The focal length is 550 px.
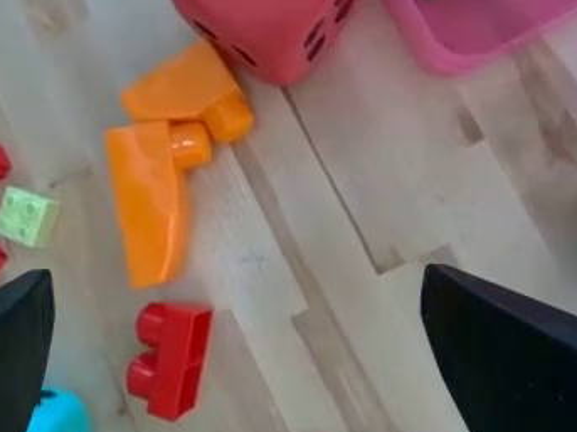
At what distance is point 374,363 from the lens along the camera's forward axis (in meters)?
0.328

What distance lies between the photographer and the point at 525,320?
0.090 metres

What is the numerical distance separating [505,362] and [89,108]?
0.319 m

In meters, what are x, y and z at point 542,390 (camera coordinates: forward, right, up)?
(0.087, 0.036, -0.026)

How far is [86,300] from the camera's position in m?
0.344

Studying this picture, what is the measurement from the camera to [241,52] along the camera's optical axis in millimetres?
291

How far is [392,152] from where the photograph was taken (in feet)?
1.090

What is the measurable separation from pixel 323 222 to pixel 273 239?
3.2 centimetres

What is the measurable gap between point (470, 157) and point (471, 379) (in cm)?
24.4

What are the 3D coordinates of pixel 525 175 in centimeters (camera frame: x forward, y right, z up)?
(32.6, 12.9, 2.3)

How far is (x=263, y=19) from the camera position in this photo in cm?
26.2

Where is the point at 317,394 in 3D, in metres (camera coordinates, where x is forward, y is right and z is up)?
(0.330, 0.015, -0.105)

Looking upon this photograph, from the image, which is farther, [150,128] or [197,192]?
[197,192]

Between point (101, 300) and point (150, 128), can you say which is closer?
point (150, 128)

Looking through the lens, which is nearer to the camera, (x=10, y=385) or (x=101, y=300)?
(x=10, y=385)

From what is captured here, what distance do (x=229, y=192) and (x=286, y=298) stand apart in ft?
0.240

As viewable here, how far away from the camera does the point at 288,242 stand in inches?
13.20

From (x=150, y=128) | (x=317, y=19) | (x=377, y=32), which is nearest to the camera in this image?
(x=317, y=19)

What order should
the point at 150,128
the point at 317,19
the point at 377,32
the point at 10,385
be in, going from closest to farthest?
the point at 10,385, the point at 317,19, the point at 150,128, the point at 377,32

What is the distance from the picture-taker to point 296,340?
33.2cm

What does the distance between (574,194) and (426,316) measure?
0.239 meters

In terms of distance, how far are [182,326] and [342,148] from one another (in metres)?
0.140

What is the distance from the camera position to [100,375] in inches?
13.44
